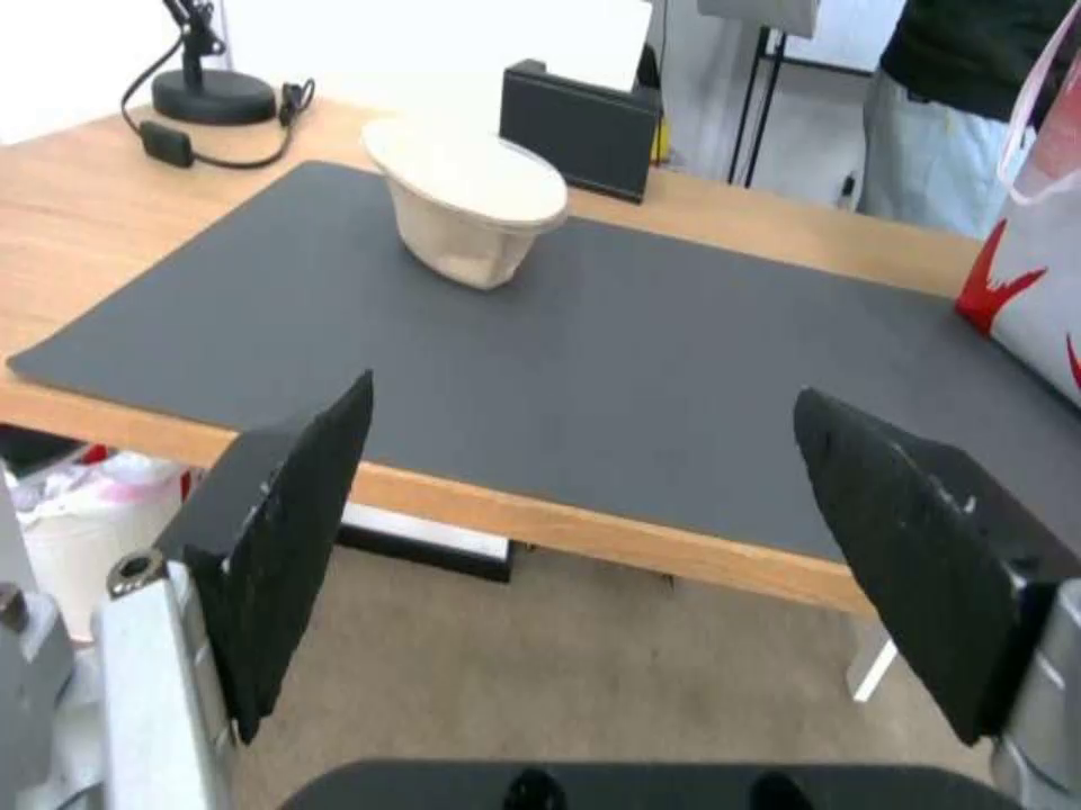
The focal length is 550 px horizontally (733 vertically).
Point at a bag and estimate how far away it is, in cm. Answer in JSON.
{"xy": [1023, 288], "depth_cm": 50.1}
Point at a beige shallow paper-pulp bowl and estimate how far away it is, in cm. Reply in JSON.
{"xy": [456, 215], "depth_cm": 41.6}
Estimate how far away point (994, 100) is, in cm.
105.0
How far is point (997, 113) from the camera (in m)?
1.051
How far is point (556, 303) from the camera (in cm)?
47.7
